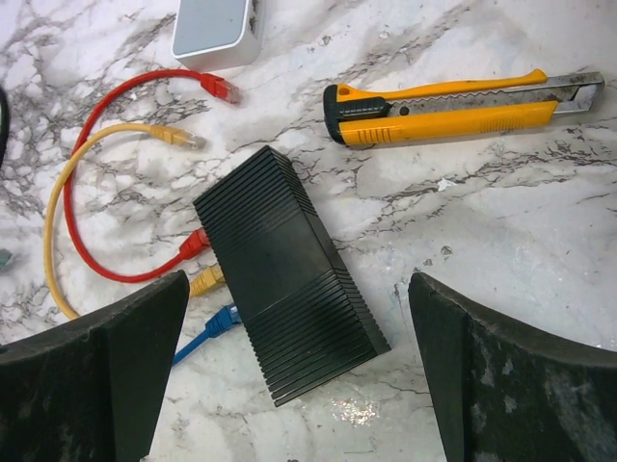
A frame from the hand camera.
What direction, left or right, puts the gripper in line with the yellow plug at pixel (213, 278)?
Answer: From what I can see, left.
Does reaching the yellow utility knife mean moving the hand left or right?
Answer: For the yellow utility knife, it's right.
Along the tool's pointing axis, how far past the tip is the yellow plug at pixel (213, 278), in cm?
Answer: Close to 5.6 centimeters.
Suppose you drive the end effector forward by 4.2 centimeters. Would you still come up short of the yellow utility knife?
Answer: Yep
